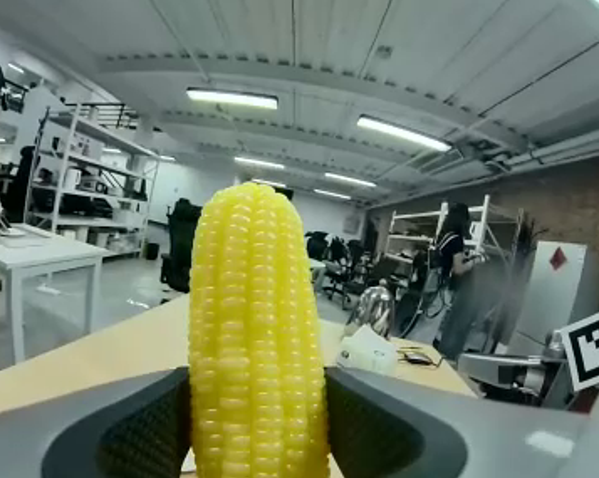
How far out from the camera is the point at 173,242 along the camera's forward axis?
2235 millimetres

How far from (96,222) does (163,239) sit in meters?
2.561

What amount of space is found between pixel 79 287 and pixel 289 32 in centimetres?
337.8

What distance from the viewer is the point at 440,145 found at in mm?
2921

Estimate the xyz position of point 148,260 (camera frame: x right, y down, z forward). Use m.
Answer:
(-2.622, 0.375, 3.916)

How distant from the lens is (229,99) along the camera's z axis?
283.8 centimetres

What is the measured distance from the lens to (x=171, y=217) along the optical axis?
2.279 metres

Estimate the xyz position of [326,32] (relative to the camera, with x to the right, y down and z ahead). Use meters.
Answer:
(0.305, -1.857, 1.964)

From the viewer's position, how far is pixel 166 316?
2.162 ft

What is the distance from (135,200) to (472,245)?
482.0 cm

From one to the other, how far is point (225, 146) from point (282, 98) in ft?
7.170

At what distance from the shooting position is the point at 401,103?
2601 millimetres

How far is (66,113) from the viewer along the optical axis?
6.489 ft

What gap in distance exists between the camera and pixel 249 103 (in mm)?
2843

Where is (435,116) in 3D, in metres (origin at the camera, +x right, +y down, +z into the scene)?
(1.562, -1.368, 2.629)

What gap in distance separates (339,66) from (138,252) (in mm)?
4201

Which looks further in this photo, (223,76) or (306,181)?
(306,181)

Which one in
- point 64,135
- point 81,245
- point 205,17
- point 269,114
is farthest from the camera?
point 269,114

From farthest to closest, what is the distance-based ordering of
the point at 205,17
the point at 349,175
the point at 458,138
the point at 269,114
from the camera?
1. the point at 349,175
2. the point at 269,114
3. the point at 458,138
4. the point at 205,17

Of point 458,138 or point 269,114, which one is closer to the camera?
point 458,138

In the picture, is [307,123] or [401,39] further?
[307,123]

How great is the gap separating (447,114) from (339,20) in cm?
161.5

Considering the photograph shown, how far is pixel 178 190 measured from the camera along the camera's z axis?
5.086 meters
